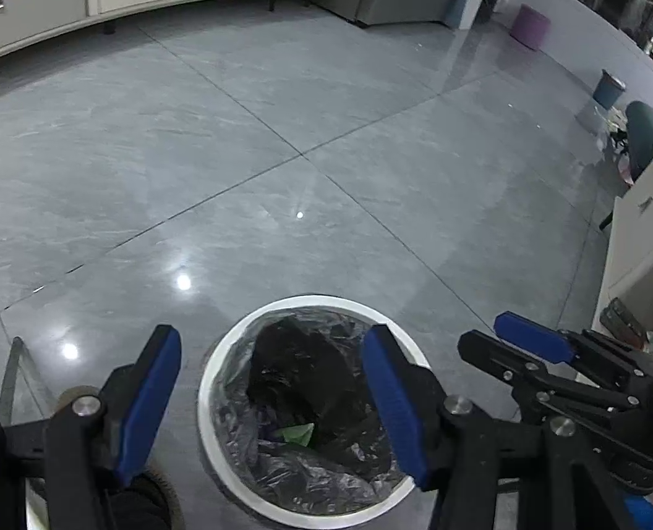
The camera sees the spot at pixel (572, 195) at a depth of 4.2 feet.
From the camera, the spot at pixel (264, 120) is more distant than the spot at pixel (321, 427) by 1.6 feet.
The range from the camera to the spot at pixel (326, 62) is 4.2 feet.
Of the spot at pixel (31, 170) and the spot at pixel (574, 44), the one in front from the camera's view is the spot at pixel (31, 170).
